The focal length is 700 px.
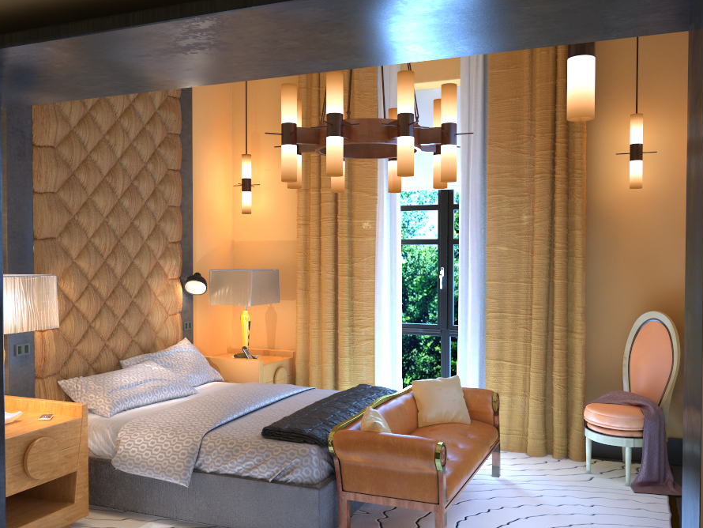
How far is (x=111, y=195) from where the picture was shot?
4.98 metres

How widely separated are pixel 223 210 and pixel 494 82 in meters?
2.67

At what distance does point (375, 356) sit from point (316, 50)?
4.17 metres

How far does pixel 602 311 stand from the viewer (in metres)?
5.37

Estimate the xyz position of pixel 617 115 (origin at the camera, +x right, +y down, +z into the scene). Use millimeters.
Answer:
(2008, -1118, 5330)

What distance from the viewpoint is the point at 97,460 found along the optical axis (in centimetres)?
411

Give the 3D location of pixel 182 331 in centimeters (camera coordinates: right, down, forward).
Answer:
(-141, 56, 583)

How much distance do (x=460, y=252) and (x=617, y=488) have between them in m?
2.10

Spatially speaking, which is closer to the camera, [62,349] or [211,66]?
[211,66]

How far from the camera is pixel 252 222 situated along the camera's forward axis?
6.55 m

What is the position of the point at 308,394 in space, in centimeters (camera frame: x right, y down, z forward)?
(-31, 93, 499)

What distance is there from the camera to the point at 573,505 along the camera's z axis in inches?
169

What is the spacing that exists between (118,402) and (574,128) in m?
3.77

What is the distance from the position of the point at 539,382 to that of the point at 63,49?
4307mm

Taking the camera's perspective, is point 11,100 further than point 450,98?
No

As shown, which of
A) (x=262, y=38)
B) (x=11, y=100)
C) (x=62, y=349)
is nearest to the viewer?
(x=262, y=38)

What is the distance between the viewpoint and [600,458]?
17.5 ft

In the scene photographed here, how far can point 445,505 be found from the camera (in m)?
3.51

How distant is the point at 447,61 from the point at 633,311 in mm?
2494

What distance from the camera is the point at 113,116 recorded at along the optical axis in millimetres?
5007

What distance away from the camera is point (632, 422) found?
4640 mm

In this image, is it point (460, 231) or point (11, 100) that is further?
point (460, 231)

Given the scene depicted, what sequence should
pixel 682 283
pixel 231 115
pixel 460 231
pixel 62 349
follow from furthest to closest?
pixel 231 115 → pixel 460 231 → pixel 682 283 → pixel 62 349
